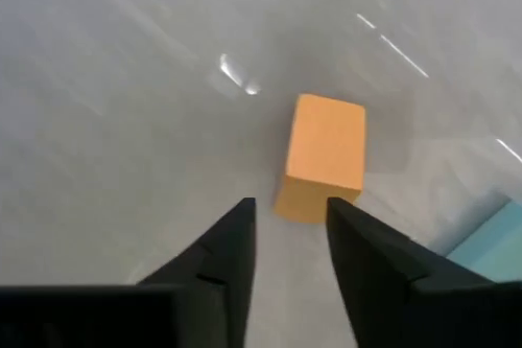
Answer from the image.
From where the picture was taken, the orange block seen at (324, 155) is about 0.13 metres away.
In the gripper frame, the vertical correction needed to align with the teal block seen at (509, 237) is 0.03 metres down.
The orange block seen at (324, 155) lies to the gripper's right.
Projected onto the approach axis, the distance from the fingertips to the teal block seen at (509, 237) comes to 0.03 metres.
In the wrist camera image, the vertical offset of the orange block seen at (324, 155) from the gripper's pointing line is 0.01 metres up.
For alignment with the teal block seen at (509, 237), the direction of travel is right.
